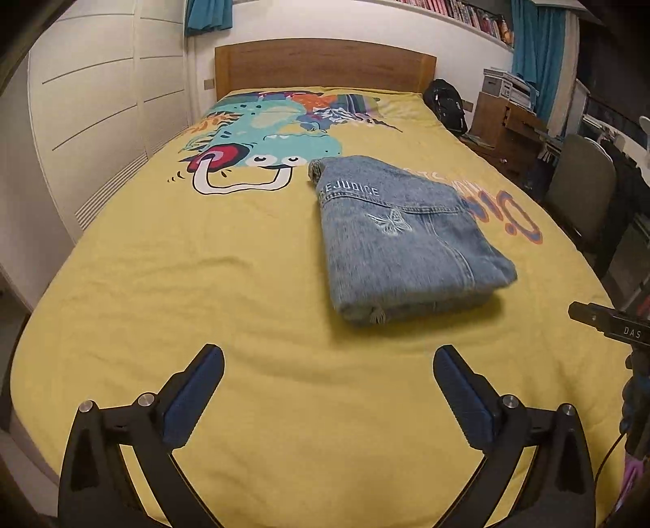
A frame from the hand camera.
Tell me how far into the scene point (278, 388) sits, measured from the camera. (in centimeters) Answer: Approx. 21.5cm.
Estimate, in the real 3D scene, the distance from the yellow printed bedspread near (203, 284) to point (408, 427). (in centimeters) Answer: Approx. 28.6cm.
I need the actual distance from the white embroidered butterfly near (391, 222) to point (116, 288), not the on-screen one. (in centimeters) Answer: Approx. 41.2cm.
Tell me the distance between the camera and the white embroidered butterfly near (391, 222). (in centimeters) Answer: Approx. 30.9cm.
